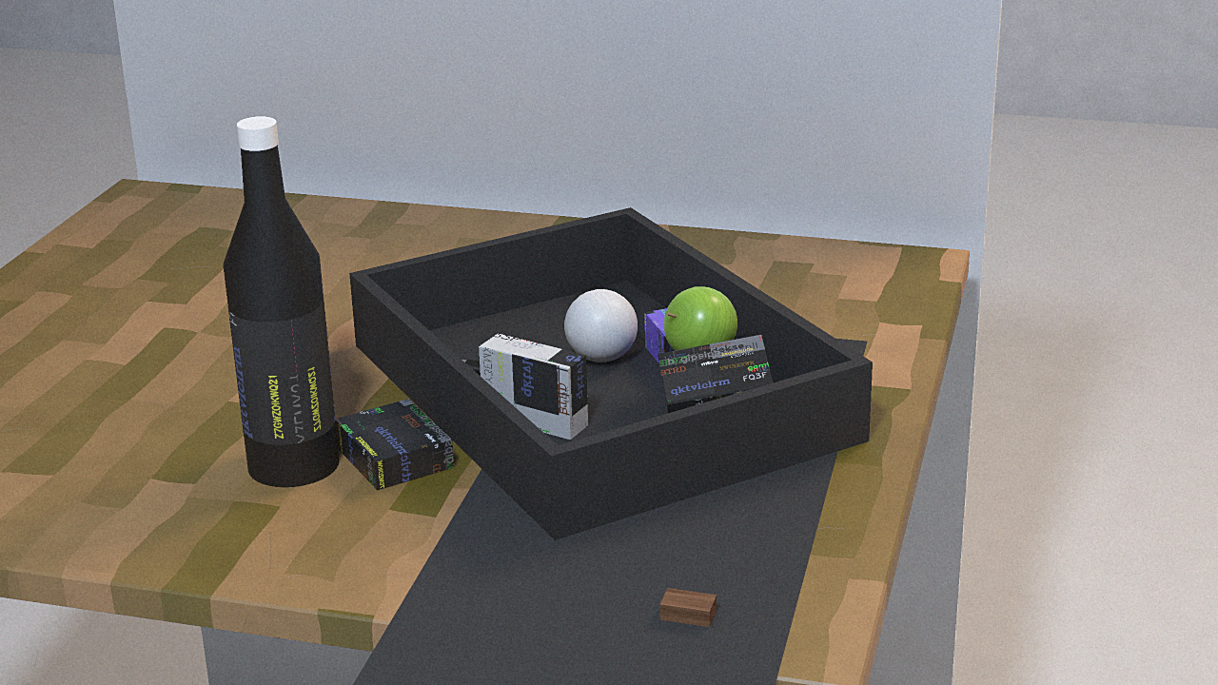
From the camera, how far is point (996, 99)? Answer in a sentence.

Point (996, 99) lies at roughly 4.64 metres from the camera.

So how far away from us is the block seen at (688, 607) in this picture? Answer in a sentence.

From the viewpoint of this photo, the block seen at (688, 607) is 1.36 metres away.

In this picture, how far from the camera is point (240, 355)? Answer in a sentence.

Point (240, 355) has a depth from the camera of 1.51 metres.

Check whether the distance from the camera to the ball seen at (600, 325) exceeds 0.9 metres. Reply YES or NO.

YES

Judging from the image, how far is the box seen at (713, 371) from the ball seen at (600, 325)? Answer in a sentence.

A straight line from the box seen at (713, 371) to the ball seen at (600, 325) would be 0.16 metres long.

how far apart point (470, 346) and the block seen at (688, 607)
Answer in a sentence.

The segment joining point (470, 346) and the block seen at (688, 607) has a length of 0.49 metres.

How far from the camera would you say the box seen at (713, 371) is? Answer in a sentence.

The box seen at (713, 371) lies at roughly 1.57 metres from the camera.

